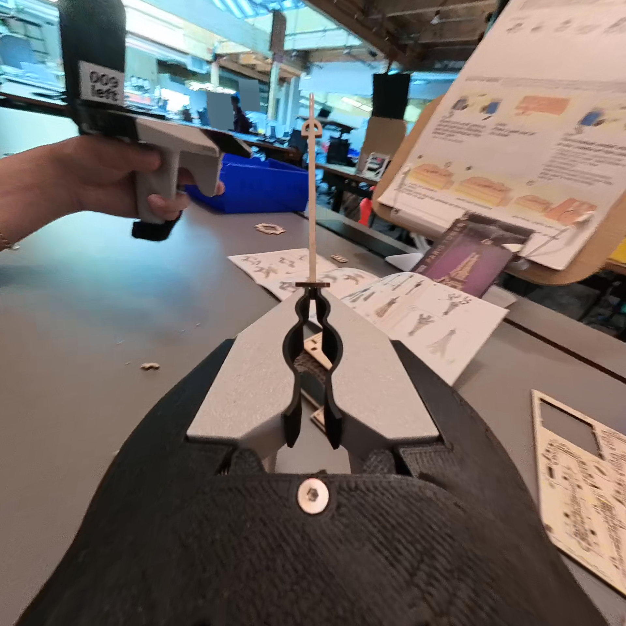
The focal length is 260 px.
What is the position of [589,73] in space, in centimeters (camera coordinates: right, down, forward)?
(36.7, -31.8, 34.9)

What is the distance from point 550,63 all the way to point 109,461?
674mm

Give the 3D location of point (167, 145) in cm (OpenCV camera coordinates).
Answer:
(-11.0, -12.6, 19.9)

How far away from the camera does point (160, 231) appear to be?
0.280 m

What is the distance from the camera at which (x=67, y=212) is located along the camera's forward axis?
266mm

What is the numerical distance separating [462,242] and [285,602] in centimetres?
40.6

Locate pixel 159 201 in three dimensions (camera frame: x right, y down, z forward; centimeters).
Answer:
(-14.5, -10.6, 24.9)

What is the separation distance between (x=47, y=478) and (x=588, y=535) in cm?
32.3

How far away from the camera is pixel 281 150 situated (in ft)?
11.256

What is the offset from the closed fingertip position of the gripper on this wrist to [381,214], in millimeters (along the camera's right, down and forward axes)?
(124, -165, 325)

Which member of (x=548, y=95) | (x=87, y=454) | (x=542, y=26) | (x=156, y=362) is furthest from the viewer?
(x=542, y=26)

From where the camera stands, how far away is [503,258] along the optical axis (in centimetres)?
32.7

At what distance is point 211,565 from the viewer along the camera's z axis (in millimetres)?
41

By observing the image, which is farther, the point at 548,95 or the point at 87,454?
the point at 548,95

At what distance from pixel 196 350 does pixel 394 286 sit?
242 millimetres

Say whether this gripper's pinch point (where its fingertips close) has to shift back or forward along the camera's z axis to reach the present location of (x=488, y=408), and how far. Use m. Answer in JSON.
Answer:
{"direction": "forward", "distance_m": 0.096}

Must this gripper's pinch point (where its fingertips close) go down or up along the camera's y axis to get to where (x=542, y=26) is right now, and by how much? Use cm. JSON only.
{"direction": "up", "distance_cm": 41.8}

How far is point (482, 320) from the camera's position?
28.3 centimetres

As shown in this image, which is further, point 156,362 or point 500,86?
point 500,86

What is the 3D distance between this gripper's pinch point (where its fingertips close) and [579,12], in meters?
0.607

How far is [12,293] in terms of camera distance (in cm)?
24.7

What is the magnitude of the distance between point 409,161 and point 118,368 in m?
0.517

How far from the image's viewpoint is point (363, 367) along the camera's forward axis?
0.083m

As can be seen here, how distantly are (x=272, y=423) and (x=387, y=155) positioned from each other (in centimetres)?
221.3

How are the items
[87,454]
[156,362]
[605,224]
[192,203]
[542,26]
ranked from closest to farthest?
[87,454] → [156,362] → [605,224] → [542,26] → [192,203]

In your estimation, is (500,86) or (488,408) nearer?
(488,408)

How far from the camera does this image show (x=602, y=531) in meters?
0.172
